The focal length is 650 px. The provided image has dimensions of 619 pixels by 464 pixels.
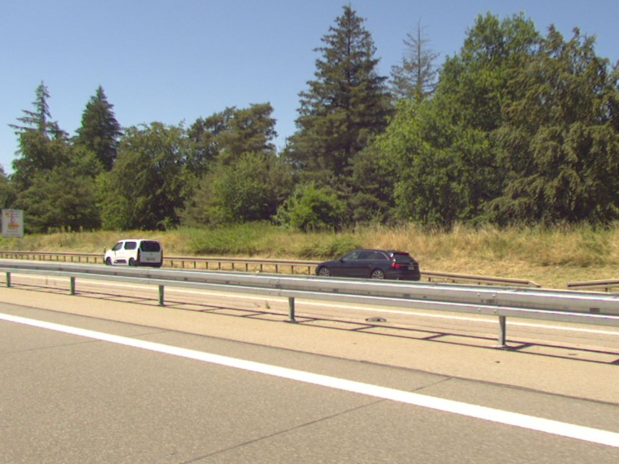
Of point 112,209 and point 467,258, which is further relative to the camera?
point 112,209

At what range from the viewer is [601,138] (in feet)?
125

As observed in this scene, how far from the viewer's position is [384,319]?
1203 cm

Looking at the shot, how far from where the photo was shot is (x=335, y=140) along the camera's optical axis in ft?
205

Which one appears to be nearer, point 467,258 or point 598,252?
point 598,252

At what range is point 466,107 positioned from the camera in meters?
50.0

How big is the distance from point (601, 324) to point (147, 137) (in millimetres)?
78097

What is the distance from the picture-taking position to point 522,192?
4270 cm

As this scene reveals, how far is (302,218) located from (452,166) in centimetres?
1239

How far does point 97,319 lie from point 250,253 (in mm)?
31601

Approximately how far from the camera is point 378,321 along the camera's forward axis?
11.7m

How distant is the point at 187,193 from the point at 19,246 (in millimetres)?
18837

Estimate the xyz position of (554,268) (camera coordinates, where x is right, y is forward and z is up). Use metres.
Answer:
(10.96, 28.52, -1.60)

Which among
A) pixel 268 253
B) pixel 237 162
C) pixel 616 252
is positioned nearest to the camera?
pixel 616 252

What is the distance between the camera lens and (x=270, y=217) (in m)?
63.4

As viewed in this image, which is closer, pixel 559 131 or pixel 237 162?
pixel 559 131

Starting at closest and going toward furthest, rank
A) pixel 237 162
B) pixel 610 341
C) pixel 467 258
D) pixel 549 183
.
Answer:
pixel 610 341
pixel 467 258
pixel 549 183
pixel 237 162

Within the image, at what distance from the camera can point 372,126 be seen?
65912mm

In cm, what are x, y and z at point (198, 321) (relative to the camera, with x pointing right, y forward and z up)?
(-192, 1141, -152)

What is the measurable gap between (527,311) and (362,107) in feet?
189

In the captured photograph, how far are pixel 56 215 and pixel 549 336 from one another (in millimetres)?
77719

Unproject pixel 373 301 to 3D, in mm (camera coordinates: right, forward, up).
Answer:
(937, 9306, -970)

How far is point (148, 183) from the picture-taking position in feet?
260
